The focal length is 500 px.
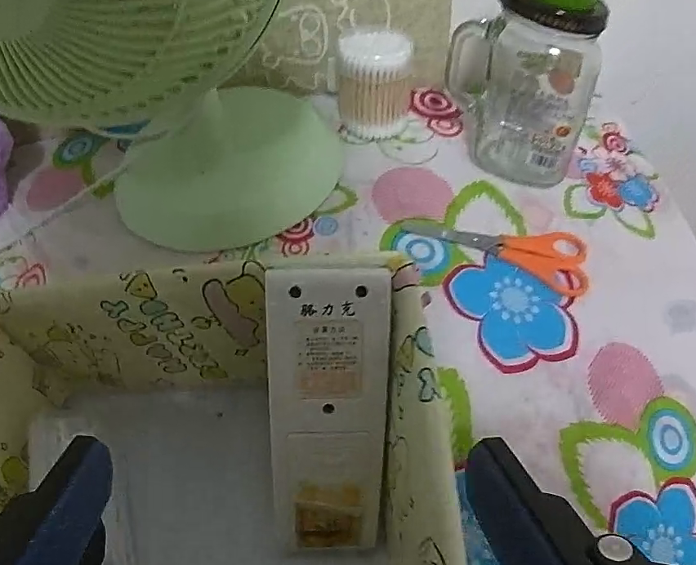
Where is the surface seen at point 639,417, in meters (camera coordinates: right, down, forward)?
(0.168, 0.073, 0.246)

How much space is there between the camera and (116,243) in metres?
0.327

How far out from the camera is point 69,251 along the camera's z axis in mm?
324

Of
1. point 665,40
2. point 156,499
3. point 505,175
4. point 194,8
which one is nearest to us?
point 194,8

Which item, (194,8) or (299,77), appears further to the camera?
(299,77)

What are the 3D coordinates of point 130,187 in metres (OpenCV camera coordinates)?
(-0.159, -0.072, 0.343)

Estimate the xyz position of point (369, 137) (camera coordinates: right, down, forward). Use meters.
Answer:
(0.018, -0.114, 0.385)

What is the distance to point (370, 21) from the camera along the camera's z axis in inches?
15.17

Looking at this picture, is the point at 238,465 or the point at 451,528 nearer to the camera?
the point at 451,528

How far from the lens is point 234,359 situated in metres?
0.222

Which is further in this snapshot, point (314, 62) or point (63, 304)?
point (314, 62)

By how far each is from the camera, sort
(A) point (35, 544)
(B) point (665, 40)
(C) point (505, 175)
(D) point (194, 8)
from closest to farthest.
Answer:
(A) point (35, 544)
(D) point (194, 8)
(C) point (505, 175)
(B) point (665, 40)

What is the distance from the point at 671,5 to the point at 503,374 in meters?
0.422

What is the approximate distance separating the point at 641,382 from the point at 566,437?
0.213 feet

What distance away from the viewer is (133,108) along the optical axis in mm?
211

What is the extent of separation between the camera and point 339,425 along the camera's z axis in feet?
0.597

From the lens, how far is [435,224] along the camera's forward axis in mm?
329

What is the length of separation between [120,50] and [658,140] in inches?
23.13

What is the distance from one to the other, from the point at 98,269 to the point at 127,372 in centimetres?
12.4

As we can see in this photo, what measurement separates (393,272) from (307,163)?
187 mm

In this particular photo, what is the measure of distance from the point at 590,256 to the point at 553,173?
0.066 meters

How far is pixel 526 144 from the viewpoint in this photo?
32.0 cm

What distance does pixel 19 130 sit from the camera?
392mm
